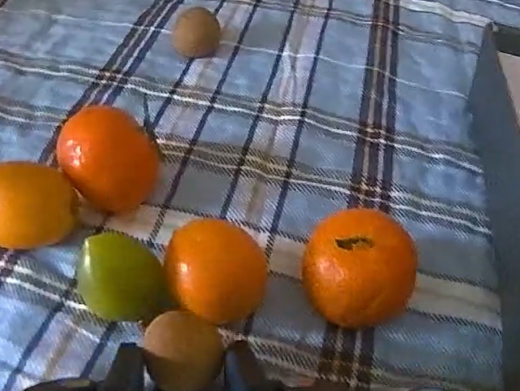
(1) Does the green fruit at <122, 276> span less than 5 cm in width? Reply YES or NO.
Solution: YES
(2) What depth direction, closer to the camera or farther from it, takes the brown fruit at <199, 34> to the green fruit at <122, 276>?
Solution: closer
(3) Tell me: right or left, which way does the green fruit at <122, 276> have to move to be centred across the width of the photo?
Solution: right
